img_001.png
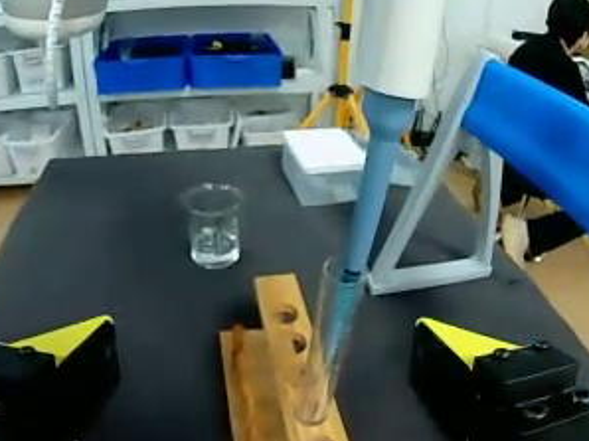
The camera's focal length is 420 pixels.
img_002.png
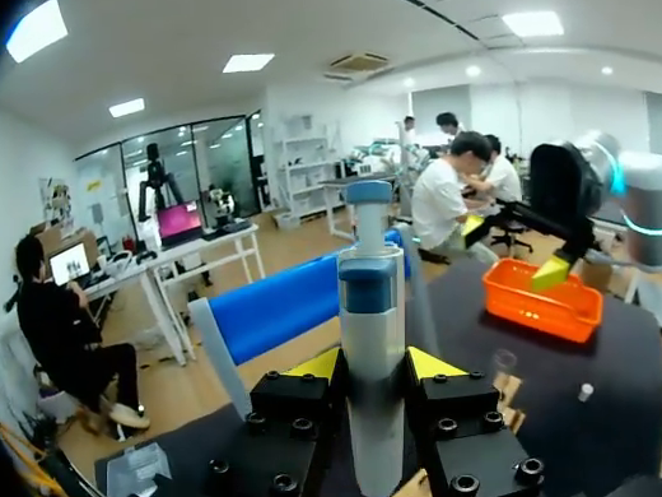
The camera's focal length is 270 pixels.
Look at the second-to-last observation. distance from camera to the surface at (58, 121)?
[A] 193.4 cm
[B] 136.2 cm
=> A
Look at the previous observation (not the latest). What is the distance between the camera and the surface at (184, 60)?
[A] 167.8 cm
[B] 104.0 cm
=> A
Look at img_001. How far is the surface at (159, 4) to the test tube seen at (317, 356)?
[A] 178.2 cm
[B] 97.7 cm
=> A
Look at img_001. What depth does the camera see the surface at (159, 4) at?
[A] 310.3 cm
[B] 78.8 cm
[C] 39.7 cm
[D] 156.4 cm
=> D
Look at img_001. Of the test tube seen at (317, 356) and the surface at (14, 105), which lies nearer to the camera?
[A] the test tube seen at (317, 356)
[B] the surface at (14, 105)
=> A
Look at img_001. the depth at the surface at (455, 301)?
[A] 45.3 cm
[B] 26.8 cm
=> A
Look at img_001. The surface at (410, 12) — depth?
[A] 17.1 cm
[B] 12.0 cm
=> B
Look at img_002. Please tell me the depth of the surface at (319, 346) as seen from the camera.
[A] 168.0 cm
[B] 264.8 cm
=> A
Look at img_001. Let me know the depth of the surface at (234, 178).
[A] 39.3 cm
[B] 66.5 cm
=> B
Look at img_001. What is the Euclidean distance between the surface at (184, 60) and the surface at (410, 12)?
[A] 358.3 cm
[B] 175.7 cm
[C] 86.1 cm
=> B
